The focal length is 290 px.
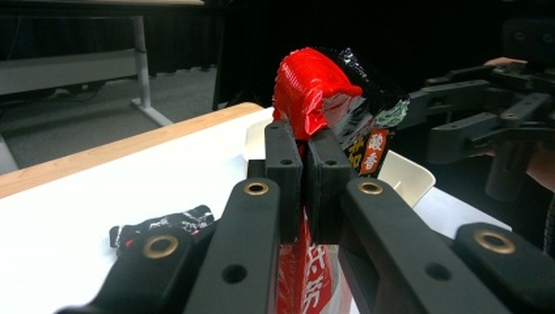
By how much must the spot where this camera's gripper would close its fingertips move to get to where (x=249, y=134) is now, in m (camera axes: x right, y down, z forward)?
(-0.044, -0.028, 0.299)

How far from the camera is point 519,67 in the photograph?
21.9cm

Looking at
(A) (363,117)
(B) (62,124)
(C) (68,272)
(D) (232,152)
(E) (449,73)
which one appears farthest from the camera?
(B) (62,124)

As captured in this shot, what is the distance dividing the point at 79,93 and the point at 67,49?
30.0cm

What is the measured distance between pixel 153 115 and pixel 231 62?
65.4 centimetres

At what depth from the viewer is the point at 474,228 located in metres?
0.060

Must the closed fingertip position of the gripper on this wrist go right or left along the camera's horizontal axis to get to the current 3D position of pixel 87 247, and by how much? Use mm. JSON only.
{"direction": "left", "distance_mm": 210}

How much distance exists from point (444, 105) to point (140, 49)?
69.87 inches

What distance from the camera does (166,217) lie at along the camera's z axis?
1.123 feet

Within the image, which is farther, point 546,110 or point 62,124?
point 62,124

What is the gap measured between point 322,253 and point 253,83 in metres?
1.491

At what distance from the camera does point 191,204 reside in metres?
0.381

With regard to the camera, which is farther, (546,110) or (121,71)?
(121,71)

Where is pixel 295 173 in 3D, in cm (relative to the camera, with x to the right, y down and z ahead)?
(0.5, 0.5, 8.4)

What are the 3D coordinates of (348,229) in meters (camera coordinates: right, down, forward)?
(0.020, 0.020, 0.079)

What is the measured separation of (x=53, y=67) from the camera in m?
1.412

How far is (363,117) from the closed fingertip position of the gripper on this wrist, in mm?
44

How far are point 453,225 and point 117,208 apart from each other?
481 mm

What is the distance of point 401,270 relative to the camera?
5.0cm

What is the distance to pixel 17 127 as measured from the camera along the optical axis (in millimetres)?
1514

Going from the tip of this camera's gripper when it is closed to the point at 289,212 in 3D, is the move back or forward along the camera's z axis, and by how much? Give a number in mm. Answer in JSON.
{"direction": "back", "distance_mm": 21}

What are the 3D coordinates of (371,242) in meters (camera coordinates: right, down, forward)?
(0.020, 0.019, 0.062)

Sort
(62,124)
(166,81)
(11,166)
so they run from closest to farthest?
(11,166), (62,124), (166,81)

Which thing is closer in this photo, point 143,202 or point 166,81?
point 143,202

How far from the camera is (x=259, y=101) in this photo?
5.220 feet

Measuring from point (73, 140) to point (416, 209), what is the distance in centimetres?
168.8

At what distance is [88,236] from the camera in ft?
1.035
